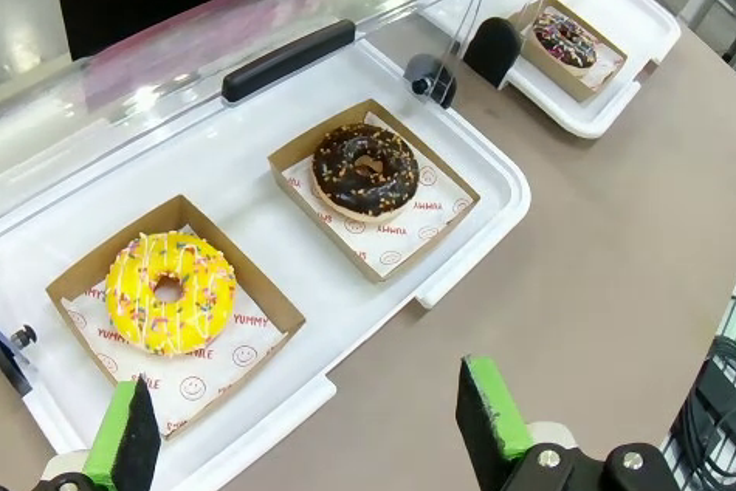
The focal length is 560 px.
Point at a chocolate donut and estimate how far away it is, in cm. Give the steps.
Pixel: (364, 169)
Edge pixels: (313, 171), (417, 171)
Span in the image = 417 - 313 = 104 px
True span ~ 9.2 cm
Distance = focal length * true span / span in the image = 560 * 9.2 / 104 = 49.5 cm
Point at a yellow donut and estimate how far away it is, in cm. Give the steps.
Pixel: (152, 324)
Edge pixels: (106, 292), (234, 292)
Span in the image = 234 - 106 = 128 px
True span ~ 9.3 cm
Distance = focal length * true span / span in the image = 560 * 9.3 / 128 = 40.7 cm
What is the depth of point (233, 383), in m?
0.377
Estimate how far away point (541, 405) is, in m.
0.415
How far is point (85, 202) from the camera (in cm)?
45.7
